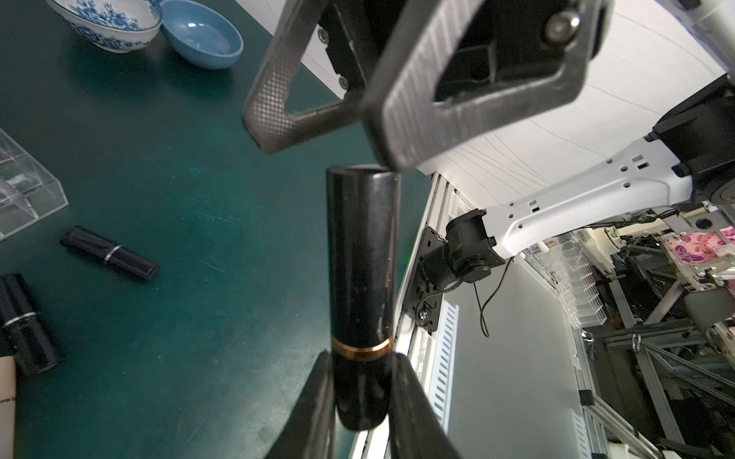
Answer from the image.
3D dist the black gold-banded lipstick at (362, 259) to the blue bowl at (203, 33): 0.549 meters
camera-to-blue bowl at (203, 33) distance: 0.434 meters
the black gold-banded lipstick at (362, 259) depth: 0.067 meters
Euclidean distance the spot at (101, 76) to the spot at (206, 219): 0.214 meters
